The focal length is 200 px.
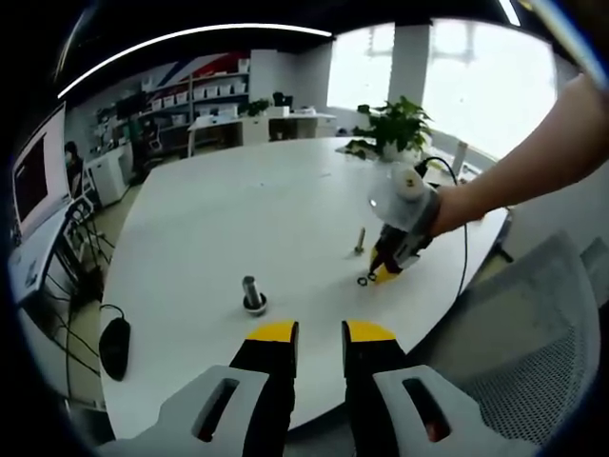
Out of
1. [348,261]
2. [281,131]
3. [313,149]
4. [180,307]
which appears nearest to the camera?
[180,307]

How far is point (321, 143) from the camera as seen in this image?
3.717 ft

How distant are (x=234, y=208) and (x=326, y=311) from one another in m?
0.358

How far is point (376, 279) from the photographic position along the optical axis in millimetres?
335

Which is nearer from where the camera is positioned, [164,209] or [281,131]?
[164,209]

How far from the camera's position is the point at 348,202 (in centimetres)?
55.9

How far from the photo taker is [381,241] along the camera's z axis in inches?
12.87

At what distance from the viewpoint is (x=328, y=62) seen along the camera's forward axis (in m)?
3.168

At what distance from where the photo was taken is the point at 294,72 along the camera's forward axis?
397.0cm

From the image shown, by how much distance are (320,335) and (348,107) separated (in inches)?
157.86

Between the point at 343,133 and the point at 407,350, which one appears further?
the point at 343,133

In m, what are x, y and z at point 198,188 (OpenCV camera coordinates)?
(-0.405, -0.152, 0.587)

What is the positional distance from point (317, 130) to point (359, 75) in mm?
1429

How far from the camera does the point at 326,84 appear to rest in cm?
347.3

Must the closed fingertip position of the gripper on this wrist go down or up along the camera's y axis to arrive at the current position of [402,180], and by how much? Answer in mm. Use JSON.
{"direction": "up", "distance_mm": 106}

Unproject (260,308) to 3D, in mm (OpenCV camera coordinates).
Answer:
(-82, 109, 266)

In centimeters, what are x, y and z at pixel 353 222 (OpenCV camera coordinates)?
(8.7, -2.5, 48.0)

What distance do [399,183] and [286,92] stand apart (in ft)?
17.784

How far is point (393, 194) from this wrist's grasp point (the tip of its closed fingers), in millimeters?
152

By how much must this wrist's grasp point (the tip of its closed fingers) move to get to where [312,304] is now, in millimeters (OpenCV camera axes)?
(-5, 59, 173)

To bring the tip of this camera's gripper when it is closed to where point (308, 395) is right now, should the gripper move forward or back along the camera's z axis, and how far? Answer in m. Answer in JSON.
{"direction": "forward", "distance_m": 0.061}

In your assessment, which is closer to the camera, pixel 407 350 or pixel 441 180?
pixel 407 350

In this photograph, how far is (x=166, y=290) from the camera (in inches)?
10.83

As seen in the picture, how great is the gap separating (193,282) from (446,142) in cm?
292.1

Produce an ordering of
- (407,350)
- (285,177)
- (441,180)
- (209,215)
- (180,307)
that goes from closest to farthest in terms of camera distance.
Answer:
(407,350) < (180,307) < (209,215) < (285,177) < (441,180)

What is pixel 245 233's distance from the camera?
1.368ft

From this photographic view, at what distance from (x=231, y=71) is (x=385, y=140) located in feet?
16.266
